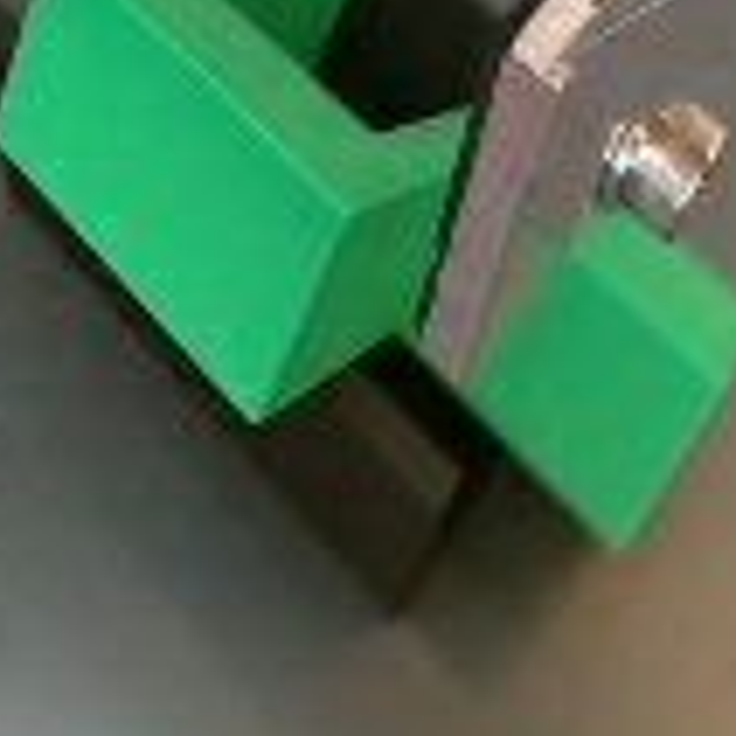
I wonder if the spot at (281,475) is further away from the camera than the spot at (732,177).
nope
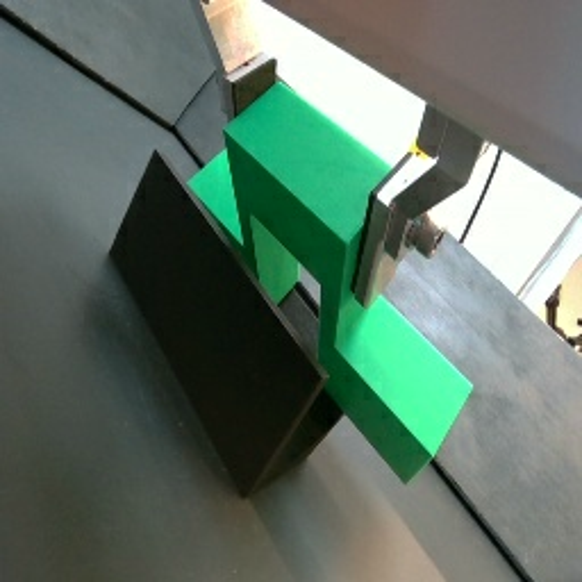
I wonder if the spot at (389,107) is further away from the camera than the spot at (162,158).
yep
